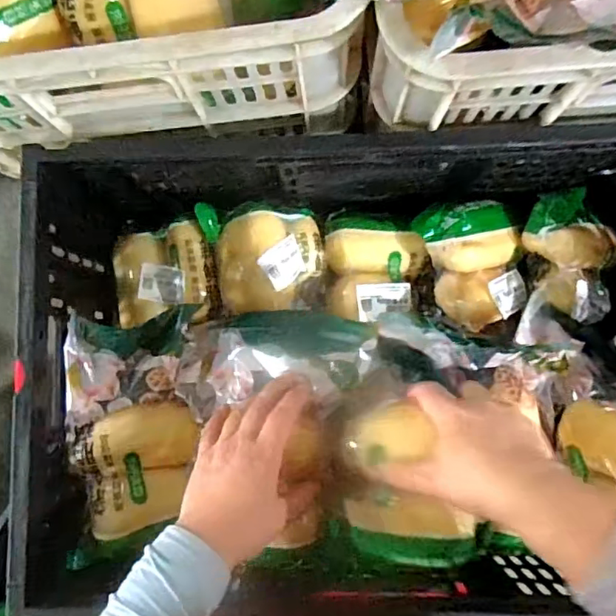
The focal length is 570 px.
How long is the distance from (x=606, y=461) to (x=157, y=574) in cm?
38.6

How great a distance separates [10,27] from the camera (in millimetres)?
443

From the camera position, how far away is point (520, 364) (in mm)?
551

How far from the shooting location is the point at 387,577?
1.654 ft

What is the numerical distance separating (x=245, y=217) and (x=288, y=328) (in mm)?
135

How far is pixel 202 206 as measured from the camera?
596 millimetres

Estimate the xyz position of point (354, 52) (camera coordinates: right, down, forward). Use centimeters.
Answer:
(4.1, -22.7, 50.6)

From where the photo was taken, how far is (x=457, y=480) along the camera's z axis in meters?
0.412

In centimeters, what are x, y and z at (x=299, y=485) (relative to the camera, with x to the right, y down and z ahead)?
(-0.8, 15.2, 49.1)

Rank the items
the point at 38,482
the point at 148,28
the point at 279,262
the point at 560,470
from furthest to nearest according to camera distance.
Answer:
the point at 279,262, the point at 38,482, the point at 148,28, the point at 560,470

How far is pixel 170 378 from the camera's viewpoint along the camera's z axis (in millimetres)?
541

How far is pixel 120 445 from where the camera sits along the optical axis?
1.697 ft

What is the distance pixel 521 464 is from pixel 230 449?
0.216 m

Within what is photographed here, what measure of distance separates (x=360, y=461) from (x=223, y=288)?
24.2 cm

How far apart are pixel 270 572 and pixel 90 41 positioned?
0.473 m

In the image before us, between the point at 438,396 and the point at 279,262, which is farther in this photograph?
the point at 279,262

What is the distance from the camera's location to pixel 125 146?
0.534 m

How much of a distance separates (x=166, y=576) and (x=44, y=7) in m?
0.446

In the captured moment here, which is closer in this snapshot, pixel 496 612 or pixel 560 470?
pixel 560 470

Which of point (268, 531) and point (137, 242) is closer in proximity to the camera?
point (268, 531)

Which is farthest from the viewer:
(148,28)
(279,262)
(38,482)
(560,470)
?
(279,262)

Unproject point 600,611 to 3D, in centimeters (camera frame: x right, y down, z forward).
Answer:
(17.4, 18.1, 35.1)

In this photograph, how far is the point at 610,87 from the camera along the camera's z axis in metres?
0.435
